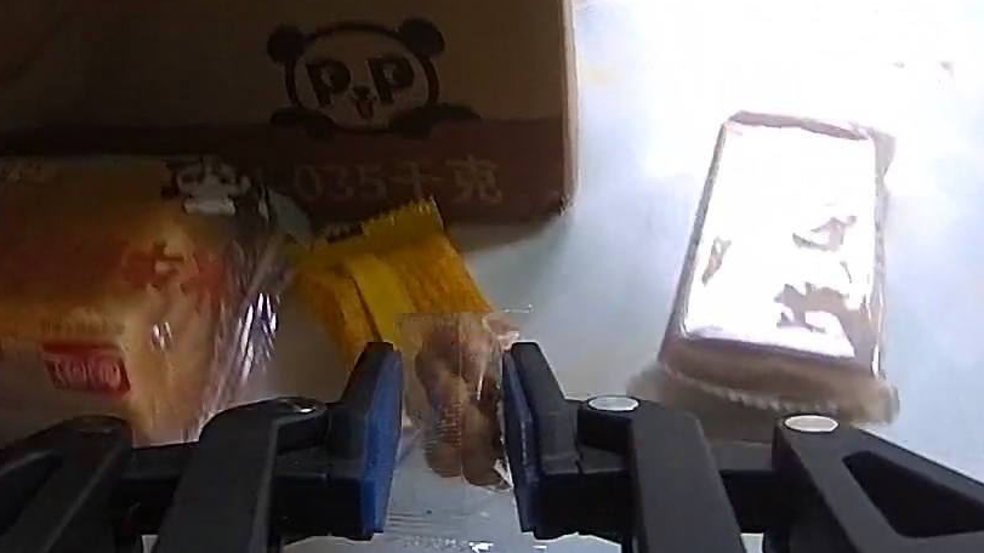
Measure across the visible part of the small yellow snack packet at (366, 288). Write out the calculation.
Real span ≈ 4.0 cm
Opposite edges: (310, 310), (459, 253)
Apparent span = √((459 - 310)² + (310 - 253)²) = 160 px
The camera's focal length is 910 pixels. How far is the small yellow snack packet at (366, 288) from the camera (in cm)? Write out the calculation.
Depth = focal length × real span / apparent span = 910 × 4.0 / 160 = 22.8 cm
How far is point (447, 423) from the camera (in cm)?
12.2
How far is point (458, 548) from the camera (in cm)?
16.3
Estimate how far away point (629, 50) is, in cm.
33.1
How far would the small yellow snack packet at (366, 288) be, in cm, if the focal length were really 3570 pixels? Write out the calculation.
Depth = focal length × real span / apparent span = 3570 × 4.0 / 160 = 89.2 cm
